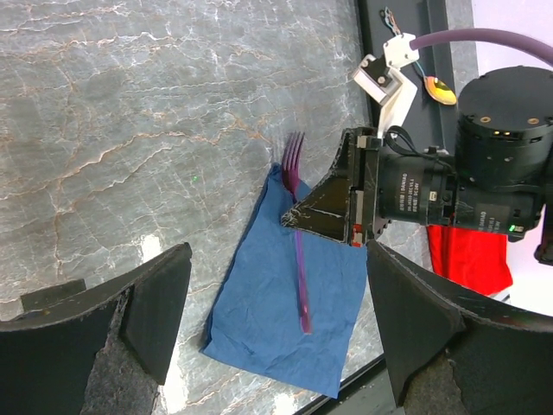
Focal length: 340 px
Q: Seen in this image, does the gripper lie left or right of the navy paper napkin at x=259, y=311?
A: Right.
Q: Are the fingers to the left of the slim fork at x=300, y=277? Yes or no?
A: Yes.
